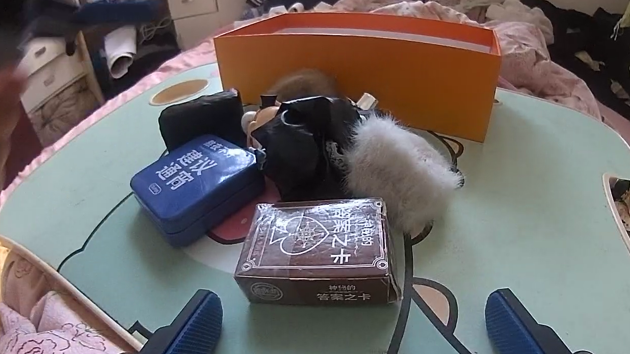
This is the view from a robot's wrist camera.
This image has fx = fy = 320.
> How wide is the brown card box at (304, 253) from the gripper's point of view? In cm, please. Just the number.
5.7
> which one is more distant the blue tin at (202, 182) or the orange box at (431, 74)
orange box
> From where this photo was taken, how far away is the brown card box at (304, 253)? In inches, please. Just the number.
4.4
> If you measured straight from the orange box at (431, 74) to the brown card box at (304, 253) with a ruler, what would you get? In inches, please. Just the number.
5.7
